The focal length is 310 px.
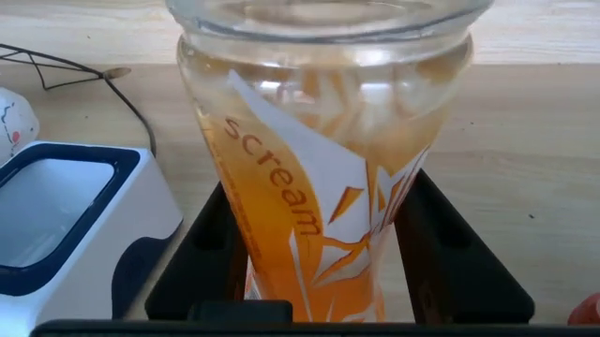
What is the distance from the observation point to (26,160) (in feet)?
0.597

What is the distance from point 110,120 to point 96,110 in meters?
0.040

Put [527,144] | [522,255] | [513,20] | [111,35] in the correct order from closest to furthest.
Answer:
[522,255]
[527,144]
[513,20]
[111,35]

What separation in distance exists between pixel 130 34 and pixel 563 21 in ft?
1.936

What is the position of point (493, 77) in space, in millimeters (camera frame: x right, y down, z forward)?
(228, -106, 359)

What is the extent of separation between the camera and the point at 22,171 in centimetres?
17.7

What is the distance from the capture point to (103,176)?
166 millimetres

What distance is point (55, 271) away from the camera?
0.403 feet

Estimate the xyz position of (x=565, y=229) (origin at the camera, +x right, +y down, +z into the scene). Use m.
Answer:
(0.173, 0.041, 0.199)

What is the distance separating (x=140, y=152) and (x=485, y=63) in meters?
0.416

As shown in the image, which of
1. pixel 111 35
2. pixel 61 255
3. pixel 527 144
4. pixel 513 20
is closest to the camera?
pixel 61 255

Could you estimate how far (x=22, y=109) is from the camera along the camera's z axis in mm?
294

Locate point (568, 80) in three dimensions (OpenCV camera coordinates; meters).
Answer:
(0.306, -0.100, 0.347)

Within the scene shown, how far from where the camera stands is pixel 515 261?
0.611 feet

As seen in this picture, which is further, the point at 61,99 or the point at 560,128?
the point at 61,99

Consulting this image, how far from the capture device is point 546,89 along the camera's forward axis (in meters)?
0.332

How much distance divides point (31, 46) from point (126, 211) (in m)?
0.557

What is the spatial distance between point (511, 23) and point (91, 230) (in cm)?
47.1

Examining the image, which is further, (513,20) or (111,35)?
(111,35)

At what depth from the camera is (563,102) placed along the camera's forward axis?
1.018 ft

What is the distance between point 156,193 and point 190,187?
7.9cm

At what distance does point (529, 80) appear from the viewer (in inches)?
13.84

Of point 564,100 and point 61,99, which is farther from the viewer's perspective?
point 61,99
